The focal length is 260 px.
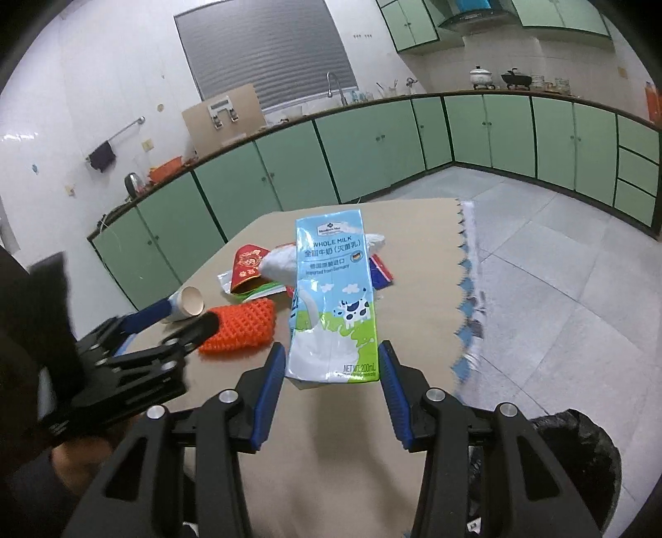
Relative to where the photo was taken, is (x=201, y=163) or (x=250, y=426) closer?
(x=250, y=426)

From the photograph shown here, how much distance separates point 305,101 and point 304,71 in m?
0.314

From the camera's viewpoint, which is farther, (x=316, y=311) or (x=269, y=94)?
(x=269, y=94)

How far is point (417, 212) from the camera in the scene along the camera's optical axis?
0.438 metres

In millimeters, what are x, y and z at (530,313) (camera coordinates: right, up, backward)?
(730, -116, -716)

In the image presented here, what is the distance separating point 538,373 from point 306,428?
2.489ft

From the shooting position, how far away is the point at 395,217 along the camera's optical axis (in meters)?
0.448

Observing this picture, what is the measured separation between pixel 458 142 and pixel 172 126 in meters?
2.561

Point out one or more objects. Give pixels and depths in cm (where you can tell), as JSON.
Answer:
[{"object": "milk carton", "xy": [331, 301], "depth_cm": 14.6}, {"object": "blue wrapper", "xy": [380, 272], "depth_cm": 32.8}, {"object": "paper cup", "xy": [188, 301], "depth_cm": 37.9}, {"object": "crumpled white wrapper", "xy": [280, 262]}, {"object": "orange foam net", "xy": [242, 327]}, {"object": "red packet", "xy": [248, 265], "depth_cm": 37.6}]

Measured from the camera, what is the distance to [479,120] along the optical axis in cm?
159.5

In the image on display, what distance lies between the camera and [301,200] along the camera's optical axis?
1736 millimetres

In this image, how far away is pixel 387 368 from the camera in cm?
10.3

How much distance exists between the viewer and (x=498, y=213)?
128.4 cm

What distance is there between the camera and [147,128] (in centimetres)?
135.9

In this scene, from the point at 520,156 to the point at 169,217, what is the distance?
2659 millimetres

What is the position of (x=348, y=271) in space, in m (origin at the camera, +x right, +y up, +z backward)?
(0.010, 0.006, -0.154)

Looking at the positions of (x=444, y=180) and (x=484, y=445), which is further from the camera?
(x=444, y=180)

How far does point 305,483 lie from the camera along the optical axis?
0.503 ft
